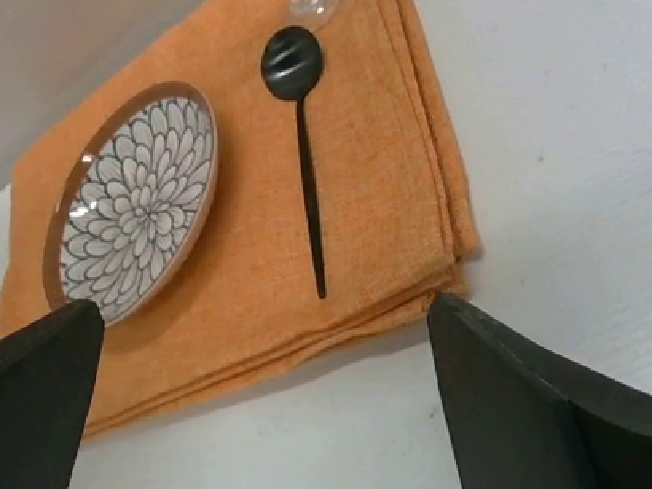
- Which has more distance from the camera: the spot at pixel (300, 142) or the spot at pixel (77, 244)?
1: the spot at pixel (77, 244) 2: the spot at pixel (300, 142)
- 1
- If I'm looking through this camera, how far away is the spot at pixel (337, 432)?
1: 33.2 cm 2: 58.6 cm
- 1
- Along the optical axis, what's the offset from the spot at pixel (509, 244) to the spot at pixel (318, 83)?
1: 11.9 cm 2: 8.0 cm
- 1
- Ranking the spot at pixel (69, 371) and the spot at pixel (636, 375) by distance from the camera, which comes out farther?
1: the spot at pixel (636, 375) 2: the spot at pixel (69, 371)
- 1
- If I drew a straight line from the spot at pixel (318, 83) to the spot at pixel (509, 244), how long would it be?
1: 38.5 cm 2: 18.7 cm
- 2
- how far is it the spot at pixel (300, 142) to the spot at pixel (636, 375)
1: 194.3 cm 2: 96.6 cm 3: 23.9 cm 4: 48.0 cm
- 3
